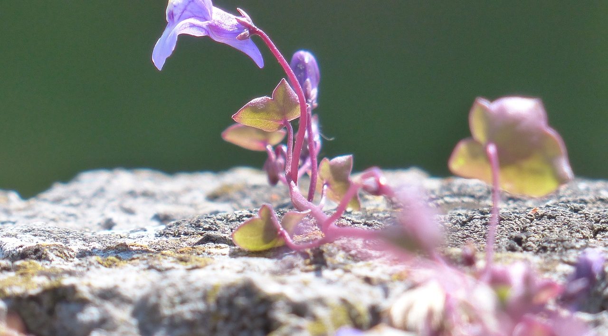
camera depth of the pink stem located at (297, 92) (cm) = 10.6
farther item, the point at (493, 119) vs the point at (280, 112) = point at (280, 112)
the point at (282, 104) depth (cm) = 10.8
